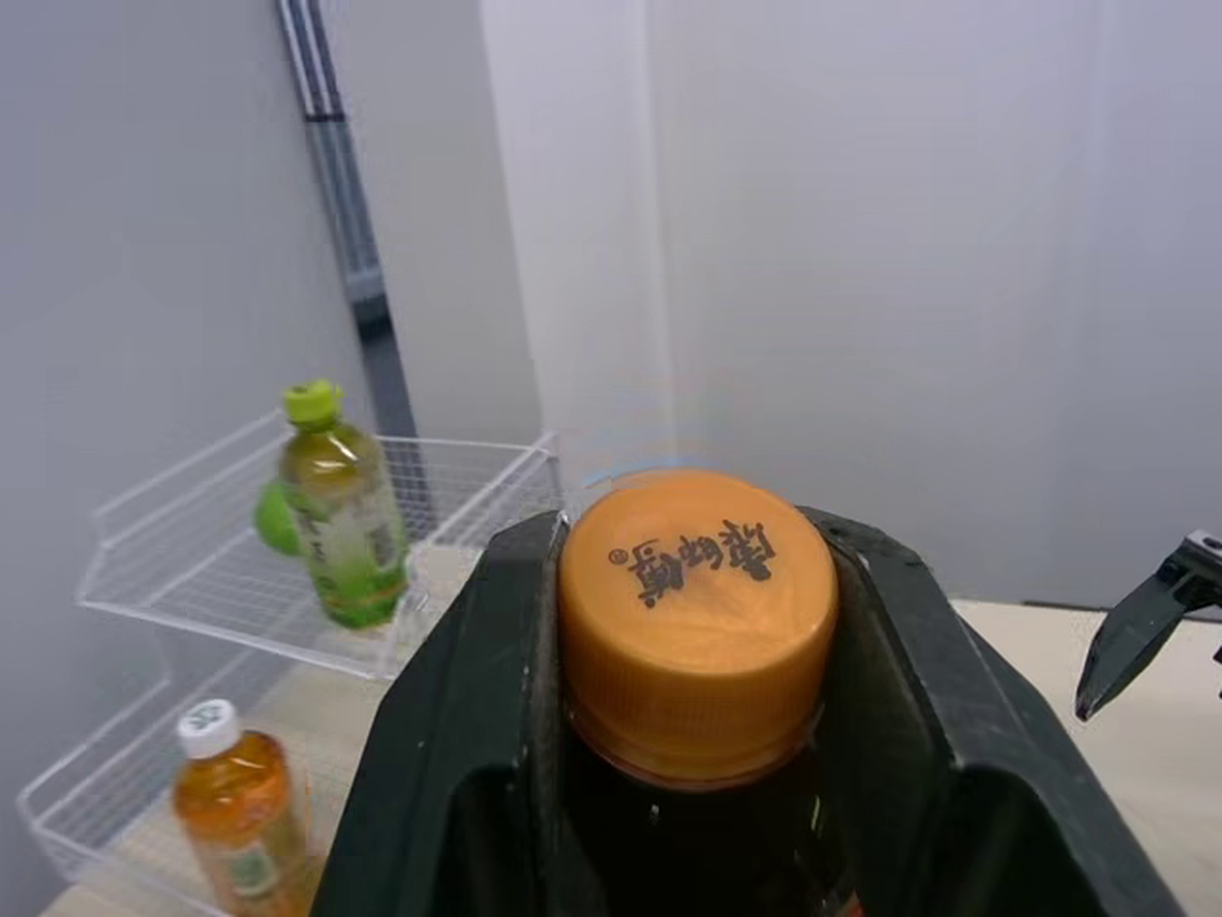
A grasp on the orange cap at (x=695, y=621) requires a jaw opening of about 3 cm.
